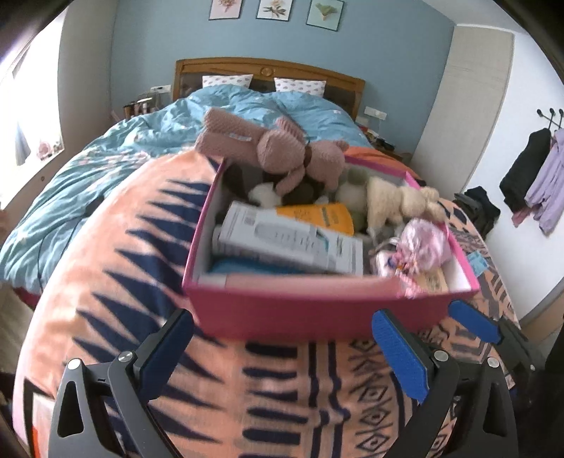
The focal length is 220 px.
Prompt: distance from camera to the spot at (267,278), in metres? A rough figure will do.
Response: 0.17

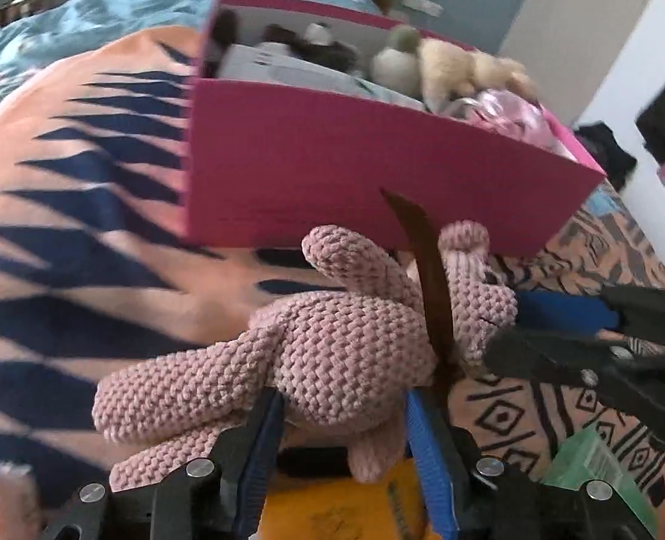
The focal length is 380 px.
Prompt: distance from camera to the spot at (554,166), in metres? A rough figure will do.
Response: 0.21

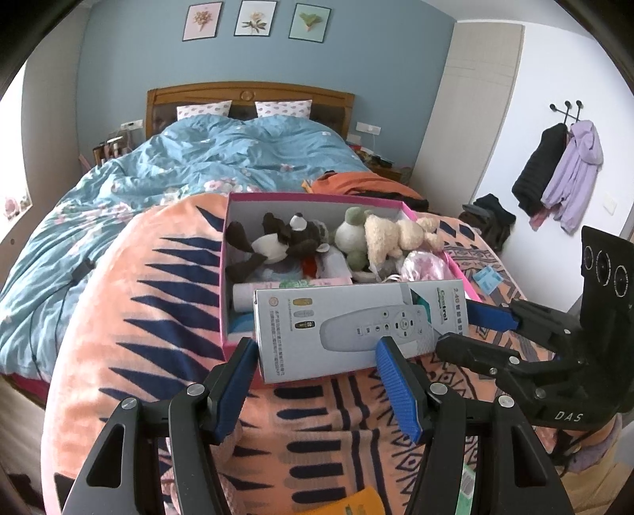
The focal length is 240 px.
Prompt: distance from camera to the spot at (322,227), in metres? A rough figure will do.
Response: 0.36

